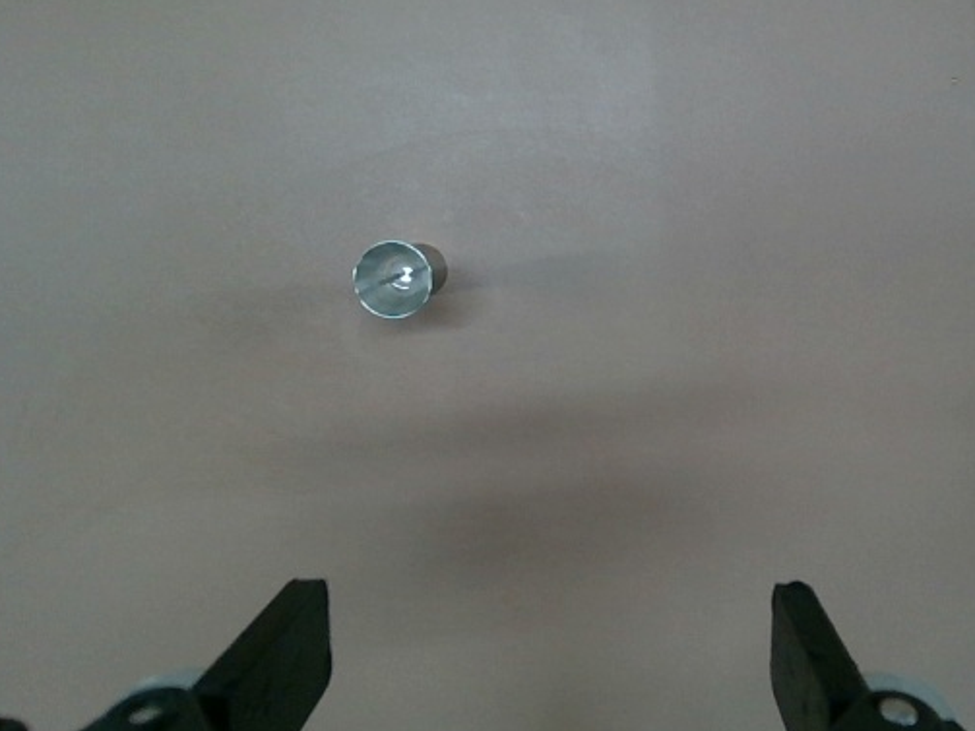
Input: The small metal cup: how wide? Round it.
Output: Roughly 0.06 metres.
